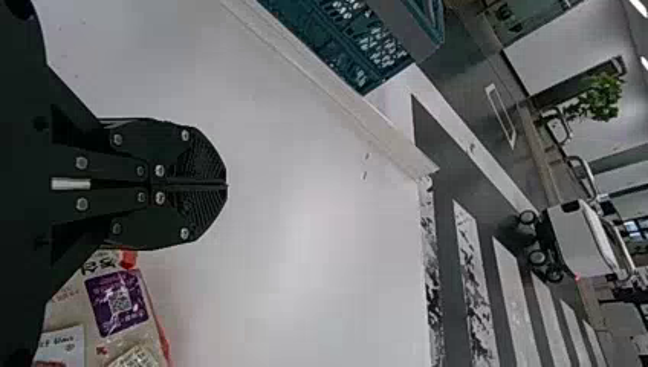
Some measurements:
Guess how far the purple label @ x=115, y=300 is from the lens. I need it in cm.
20.2 centimetres.
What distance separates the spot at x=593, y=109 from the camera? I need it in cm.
668.7 centimetres.
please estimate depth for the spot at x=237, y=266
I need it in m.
0.278 metres.
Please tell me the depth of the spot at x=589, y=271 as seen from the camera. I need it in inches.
137.7 inches.
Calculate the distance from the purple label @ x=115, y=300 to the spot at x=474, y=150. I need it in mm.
3957 millimetres.
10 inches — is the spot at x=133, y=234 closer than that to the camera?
Yes.
